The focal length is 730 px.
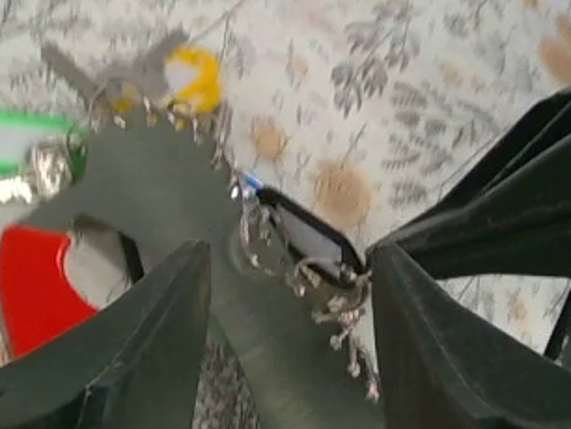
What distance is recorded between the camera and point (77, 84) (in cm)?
26.3

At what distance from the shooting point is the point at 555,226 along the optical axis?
0.177 metres

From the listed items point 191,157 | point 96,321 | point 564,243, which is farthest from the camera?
point 191,157

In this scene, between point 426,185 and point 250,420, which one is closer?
point 250,420

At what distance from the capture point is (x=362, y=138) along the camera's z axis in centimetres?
32.4

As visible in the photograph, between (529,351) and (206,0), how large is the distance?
255mm

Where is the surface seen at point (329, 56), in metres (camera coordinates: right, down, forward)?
(0.021, -0.074, 0.338)

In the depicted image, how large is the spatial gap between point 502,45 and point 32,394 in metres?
0.392

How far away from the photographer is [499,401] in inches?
2.87

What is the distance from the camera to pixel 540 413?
0.068m

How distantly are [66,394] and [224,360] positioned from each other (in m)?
0.170

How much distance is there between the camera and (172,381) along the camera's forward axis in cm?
11.4

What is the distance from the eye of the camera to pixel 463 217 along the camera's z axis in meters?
0.192

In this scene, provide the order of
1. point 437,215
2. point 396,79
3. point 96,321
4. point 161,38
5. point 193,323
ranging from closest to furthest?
point 96,321, point 193,323, point 437,215, point 161,38, point 396,79

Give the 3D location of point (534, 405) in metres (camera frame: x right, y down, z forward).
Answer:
(0.025, 0.019, 0.072)

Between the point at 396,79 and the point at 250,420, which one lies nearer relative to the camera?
the point at 250,420

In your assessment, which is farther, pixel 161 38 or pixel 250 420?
pixel 161 38

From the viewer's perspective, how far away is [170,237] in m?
0.232

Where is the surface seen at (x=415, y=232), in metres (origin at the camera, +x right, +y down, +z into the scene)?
(0.037, 0.005, 0.205)

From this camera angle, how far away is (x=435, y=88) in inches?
14.43

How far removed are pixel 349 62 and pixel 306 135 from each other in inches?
2.22

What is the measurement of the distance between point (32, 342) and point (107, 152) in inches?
2.49

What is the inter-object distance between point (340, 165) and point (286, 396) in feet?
0.392
